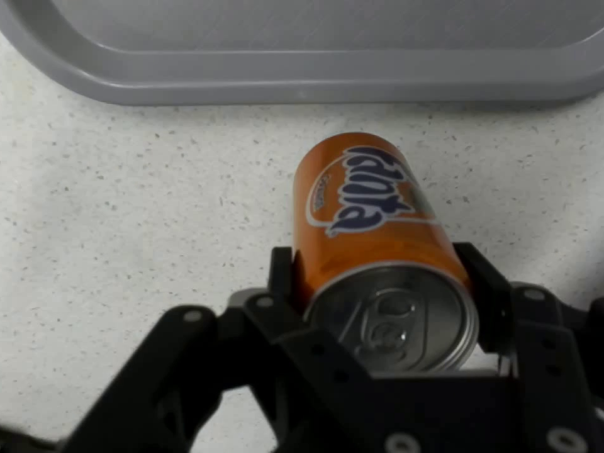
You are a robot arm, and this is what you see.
When pixel x=10, y=201 and pixel x=80, y=335 are compared by camera distance, the farther is pixel x=80, y=335.
The range from the camera to pixel x=603, y=233 is two hundred eighty-six millimetres.
From where the picture was taken, pixel x=249, y=85 is about two hundred seven millimetres away.
Pixel x=153, y=365 is at a depth of ninety-six millimetres.
The Euclidean distance from pixel x=249, y=85 to pixel x=603, y=233 measures two hundred thirty-two millimetres.
